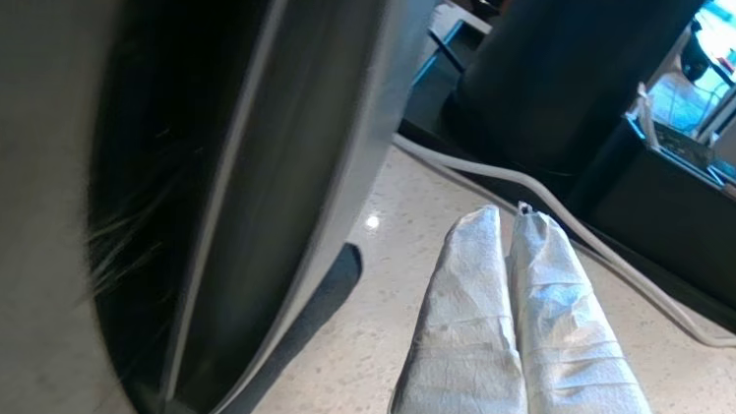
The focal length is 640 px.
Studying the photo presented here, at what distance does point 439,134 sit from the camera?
51.8 cm

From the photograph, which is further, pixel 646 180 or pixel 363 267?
pixel 646 180

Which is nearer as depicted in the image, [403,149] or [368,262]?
[368,262]

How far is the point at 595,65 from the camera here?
0.450 m

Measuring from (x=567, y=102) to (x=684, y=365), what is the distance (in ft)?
0.693

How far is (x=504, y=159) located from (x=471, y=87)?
6.4cm

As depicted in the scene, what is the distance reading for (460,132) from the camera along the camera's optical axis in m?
0.525

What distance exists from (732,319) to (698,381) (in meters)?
0.075

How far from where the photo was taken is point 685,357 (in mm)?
437

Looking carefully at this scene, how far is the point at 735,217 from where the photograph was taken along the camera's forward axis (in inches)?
17.17

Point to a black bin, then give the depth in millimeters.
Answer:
(578, 37), 446 millimeters

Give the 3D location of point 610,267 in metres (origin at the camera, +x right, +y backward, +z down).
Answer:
(0.191, -0.483, 0.047)

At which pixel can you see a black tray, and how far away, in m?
(694, 234), 0.454 m

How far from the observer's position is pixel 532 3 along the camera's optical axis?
0.463 meters

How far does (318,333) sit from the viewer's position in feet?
1.119

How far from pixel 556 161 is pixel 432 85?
0.447ft

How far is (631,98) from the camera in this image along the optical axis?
18.35 inches

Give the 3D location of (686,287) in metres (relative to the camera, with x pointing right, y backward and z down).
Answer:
(0.247, -0.468, 0.062)
